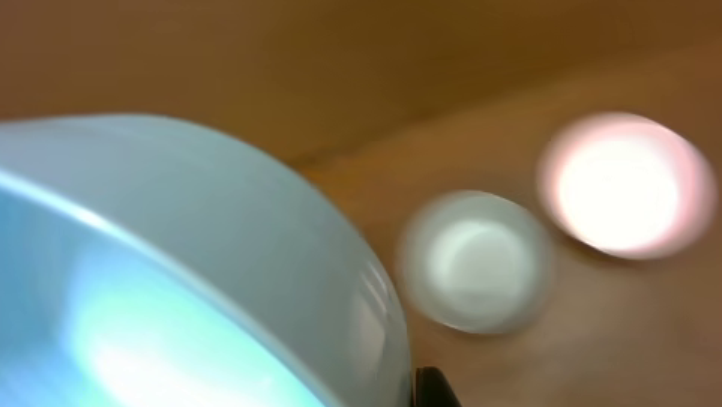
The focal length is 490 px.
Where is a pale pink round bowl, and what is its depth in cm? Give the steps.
Location: (625, 176)
Opposite edges: (547, 146), (707, 226)
Size in pixels = √((707 − 547)² + (226 − 146)²) = 179 px
Real size ≈ 15.4 cm
Distance from the camera = focal length × real size ÷ size in pixels = 490 × 15.4 ÷ 179 = 42.2 cm
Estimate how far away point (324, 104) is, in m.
0.472
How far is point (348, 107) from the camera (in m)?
0.483
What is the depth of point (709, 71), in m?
0.449
